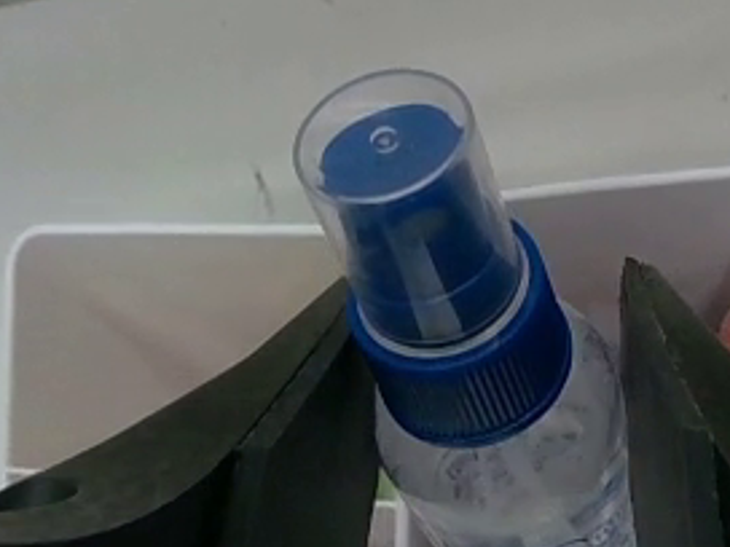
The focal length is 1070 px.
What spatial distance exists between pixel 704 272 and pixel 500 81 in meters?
0.18

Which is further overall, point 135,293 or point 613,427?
point 135,293

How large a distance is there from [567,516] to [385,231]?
0.05m

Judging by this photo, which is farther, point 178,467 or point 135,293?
point 135,293

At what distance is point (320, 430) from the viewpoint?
0.337 feet

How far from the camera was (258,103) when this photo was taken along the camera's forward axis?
0.42 meters

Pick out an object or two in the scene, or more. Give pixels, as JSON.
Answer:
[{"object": "small clear bottle", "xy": [543, 537]}]

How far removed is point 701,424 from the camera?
0.09m

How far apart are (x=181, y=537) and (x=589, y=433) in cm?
7.4

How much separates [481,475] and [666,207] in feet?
0.27

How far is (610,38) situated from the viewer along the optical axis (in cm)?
36.2

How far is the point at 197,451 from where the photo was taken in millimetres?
89

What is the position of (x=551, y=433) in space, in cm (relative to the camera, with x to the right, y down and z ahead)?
(2.2, 1.9, 12.8)

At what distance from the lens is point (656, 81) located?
0.35 meters

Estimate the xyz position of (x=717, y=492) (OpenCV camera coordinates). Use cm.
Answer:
(2.4, 1.5, 7.3)

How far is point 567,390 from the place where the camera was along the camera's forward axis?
5.03 inches

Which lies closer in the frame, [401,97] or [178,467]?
[178,467]

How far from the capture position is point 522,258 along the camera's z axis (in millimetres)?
121
